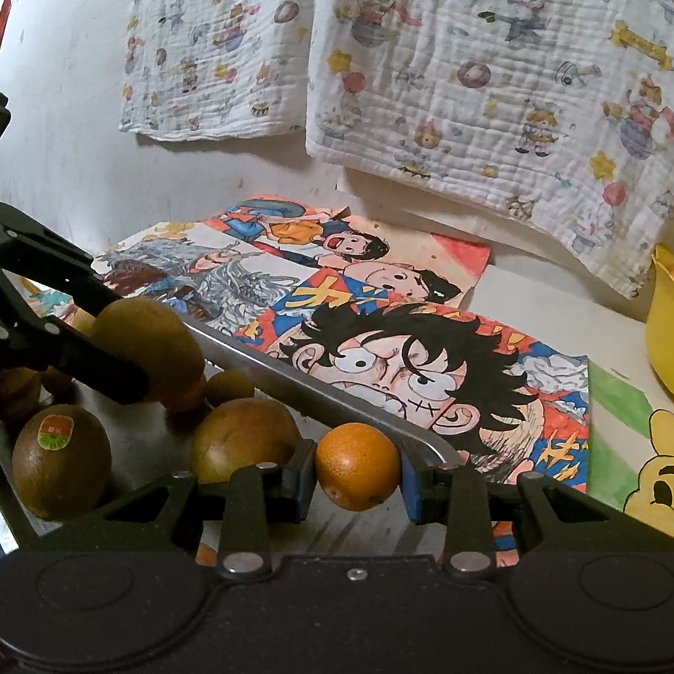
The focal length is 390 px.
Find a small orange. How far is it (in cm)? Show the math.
Pixel: (357, 462)
Opposite edges: (325, 435), (388, 497)
Apparent size = √((388 - 325)² + (497 - 435)²) = 88 px
Physical size ≈ 3.1 cm
Distance = focal length · physical size / apparent size = 390 · 3.1 / 88 = 13.7 cm
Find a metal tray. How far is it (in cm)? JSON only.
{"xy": [150, 440], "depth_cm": 19.9}
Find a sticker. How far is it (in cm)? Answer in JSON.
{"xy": [55, 429], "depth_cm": 13.5}
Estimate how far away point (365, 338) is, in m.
0.297
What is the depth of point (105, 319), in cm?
15.2
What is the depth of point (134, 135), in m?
0.636
